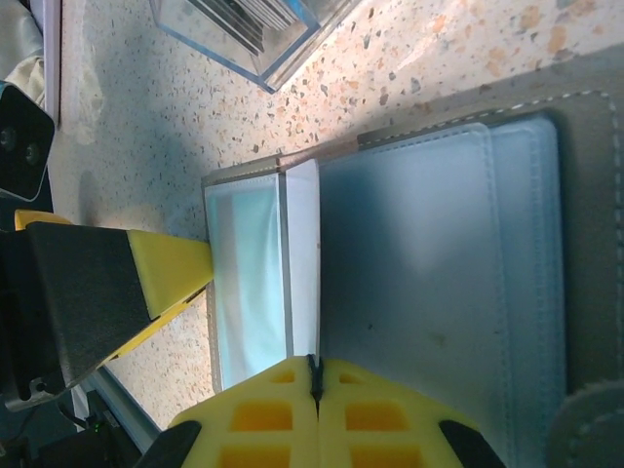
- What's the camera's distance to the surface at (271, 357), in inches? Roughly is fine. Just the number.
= 6
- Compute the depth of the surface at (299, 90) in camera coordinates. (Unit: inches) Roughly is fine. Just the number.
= 5
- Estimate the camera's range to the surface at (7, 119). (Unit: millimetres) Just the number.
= 153
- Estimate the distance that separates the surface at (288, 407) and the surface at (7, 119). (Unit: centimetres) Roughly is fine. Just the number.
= 17
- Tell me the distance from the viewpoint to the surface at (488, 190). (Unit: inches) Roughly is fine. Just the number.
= 3
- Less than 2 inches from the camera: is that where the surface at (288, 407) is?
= no
